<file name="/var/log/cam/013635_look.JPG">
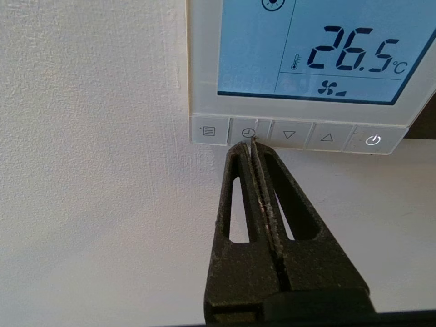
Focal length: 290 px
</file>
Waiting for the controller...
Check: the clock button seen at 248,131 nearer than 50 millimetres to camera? Nope.
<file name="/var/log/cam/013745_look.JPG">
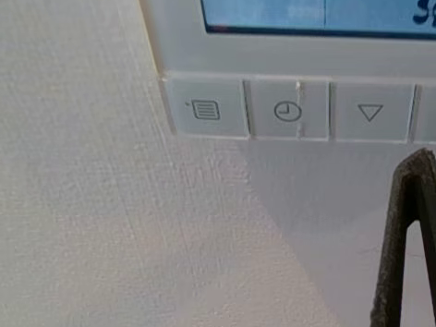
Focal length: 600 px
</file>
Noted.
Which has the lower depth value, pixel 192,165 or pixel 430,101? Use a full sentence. Between pixel 430,101 and pixel 192,165, the nearer to the camera turns out to be pixel 430,101.
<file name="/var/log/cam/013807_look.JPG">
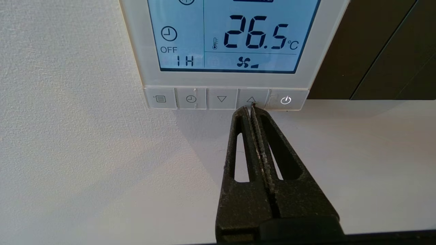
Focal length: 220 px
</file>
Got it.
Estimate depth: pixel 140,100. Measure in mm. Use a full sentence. Pixel 140,100 lies at roughly 137 millimetres from the camera.
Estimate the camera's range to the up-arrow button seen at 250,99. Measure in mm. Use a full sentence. Measured from the camera, the up-arrow button seen at 250,99 is 116 millimetres away.
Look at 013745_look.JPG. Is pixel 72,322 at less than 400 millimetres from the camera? Yep.
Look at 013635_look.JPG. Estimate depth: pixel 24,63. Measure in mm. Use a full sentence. Pixel 24,63 lies at roughly 115 millimetres from the camera.
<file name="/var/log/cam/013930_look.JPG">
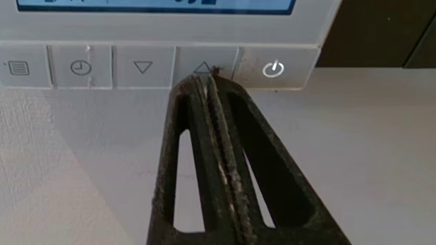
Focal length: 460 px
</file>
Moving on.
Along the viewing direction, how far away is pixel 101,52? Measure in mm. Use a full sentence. In this image, the depth of pixel 101,52 is roughly 107 millimetres.
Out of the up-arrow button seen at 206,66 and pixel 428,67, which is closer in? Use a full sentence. Out of the up-arrow button seen at 206,66 and pixel 428,67, closest to the camera is the up-arrow button seen at 206,66.
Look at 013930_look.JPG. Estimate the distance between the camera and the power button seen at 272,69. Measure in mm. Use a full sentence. The image puts the power button seen at 272,69 at a depth of 120 millimetres.
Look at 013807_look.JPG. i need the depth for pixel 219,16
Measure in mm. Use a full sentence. The image puts pixel 219,16 at a depth of 85 millimetres.
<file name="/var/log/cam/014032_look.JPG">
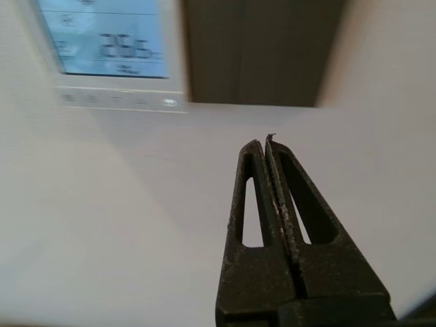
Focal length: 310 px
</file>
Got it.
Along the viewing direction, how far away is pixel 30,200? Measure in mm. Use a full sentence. From where the picture was taken, pixel 30,200 is about 303 millimetres away.
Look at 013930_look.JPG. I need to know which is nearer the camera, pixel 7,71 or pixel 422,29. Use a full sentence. Comparing pixel 7,71 and pixel 422,29, the smaller distance from the camera belongs to pixel 7,71.
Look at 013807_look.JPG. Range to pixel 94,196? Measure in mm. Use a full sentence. Relative to the camera, pixel 94,196 sits at a depth of 221 millimetres.
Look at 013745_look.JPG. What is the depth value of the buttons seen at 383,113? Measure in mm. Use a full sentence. The buttons seen at 383,113 lie at roughly 109 millimetres from the camera.
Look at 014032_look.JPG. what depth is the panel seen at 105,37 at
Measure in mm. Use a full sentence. The camera sees the panel seen at 105,37 at a depth of 169 millimetres.
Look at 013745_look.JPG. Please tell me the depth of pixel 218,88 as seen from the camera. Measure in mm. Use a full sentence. The distance between the lens and pixel 218,88 is 112 millimetres.
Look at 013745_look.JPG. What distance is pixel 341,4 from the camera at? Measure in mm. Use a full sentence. Along the camera's viewing axis, pixel 341,4 is 100 millimetres out.
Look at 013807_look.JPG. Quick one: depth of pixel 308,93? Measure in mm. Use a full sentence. Along the camera's viewing axis, pixel 308,93 is 112 millimetres out.
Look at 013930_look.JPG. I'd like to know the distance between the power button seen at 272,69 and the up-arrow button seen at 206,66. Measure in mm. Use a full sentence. The straight-line distance between the power button seen at 272,69 and the up-arrow button seen at 206,66 is 17 millimetres.
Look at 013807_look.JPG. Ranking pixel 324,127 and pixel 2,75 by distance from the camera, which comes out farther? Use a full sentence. Between pixel 324,127 and pixel 2,75, the greater distance from the camera belongs to pixel 324,127.
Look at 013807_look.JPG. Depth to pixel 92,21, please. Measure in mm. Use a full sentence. The distance between the lens and pixel 92,21 is 101 millimetres.
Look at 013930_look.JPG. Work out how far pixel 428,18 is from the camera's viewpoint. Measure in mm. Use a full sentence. Pixel 428,18 has a depth from the camera of 129 millimetres.
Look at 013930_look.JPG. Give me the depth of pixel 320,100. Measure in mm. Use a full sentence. In camera coordinates, pixel 320,100 has a depth of 162 millimetres.
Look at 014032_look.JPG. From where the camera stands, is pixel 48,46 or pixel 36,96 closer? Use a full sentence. Of pixel 48,46 and pixel 36,96, the one in front from the camera's view is pixel 48,46.
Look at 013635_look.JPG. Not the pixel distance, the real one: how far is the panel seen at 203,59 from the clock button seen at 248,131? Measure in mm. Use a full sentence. The direct distance between the panel seen at 203,59 and the clock button seen at 248,131 works out to 35 millimetres.
